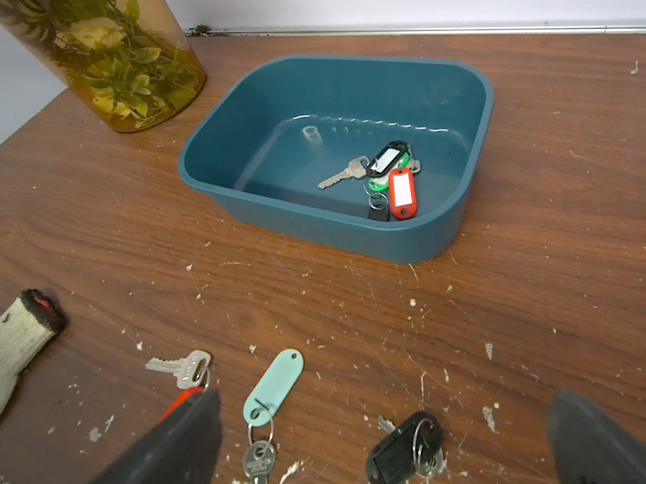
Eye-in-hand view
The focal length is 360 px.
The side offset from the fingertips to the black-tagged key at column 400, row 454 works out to 0.7 inches to the right.
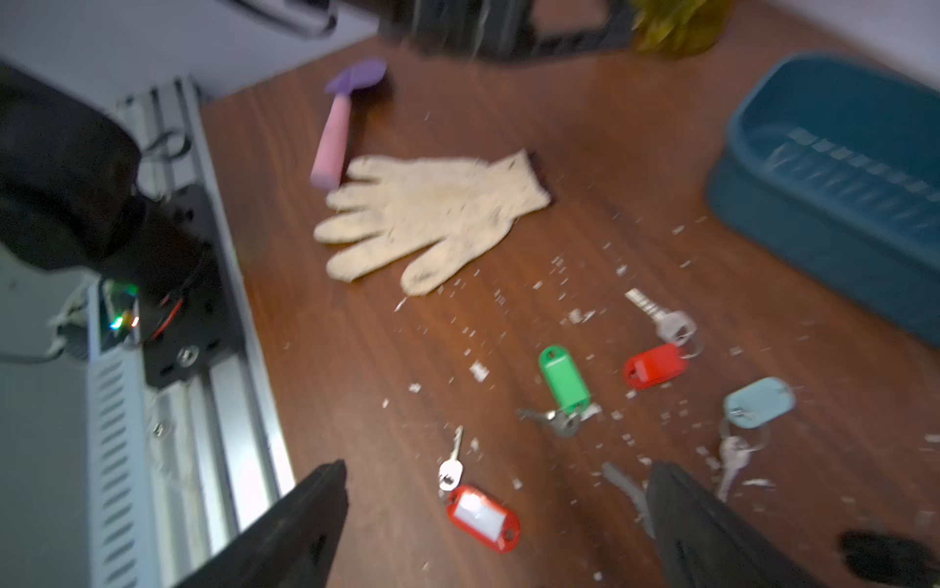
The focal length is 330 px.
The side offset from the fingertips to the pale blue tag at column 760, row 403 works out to 7.5 inches to the right.
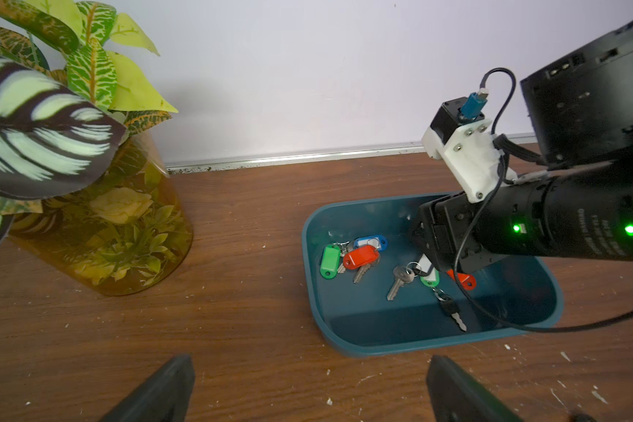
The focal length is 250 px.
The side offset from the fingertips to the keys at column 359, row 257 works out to 2.9 inches to the right.
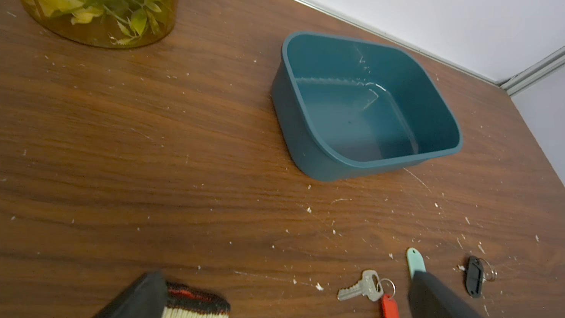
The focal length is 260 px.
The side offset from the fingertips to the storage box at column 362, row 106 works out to 4.9 inches to the right.
